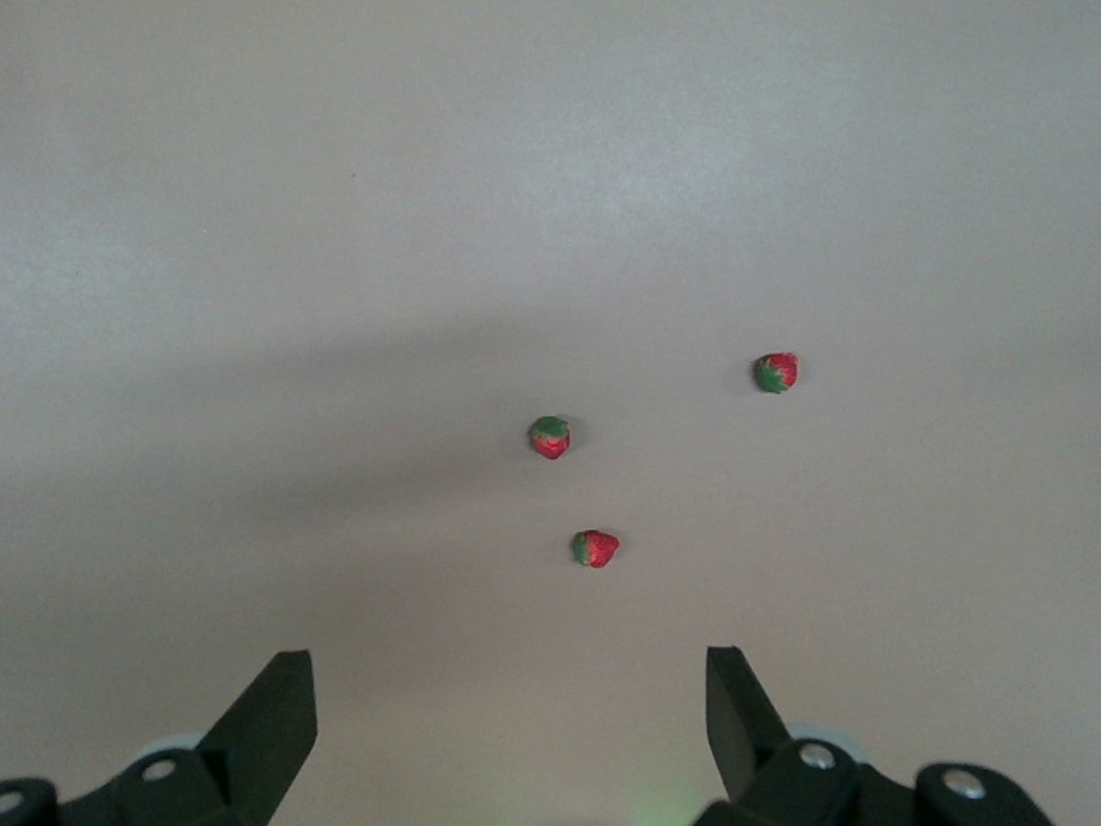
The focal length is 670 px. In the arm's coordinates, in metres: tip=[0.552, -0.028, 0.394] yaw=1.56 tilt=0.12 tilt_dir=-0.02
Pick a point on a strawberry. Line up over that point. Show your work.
Strawberry: pixel (778, 369)
Where the gripper would land: (537, 374)
Error right in the image ≈ 0.194 m
Error up in the image ≈ 0.005 m
Image right, in the arm's axes = (cos(yaw), sin(yaw)) = (cos(1.56), sin(1.56)) = (0.011, 1.000)
Image up, in the arm's axes = (-sin(yaw), cos(yaw)) = (-1.000, 0.011)
Move = error right × image right + error up × image up = 0.194 × (0.011, 1.000) + 0.005 × (-1.000, 0.011) = (-0.003, 0.194) m
New position = tip + move = (0.552, -0.028) + (-0.003, 0.194) = (0.549, 0.166) m
Distance to move = √((-0.003)² + 0.194²) = 0.194 m
Lined up already (within 0.02 m)? 0.194 ≥ 0.02, so no
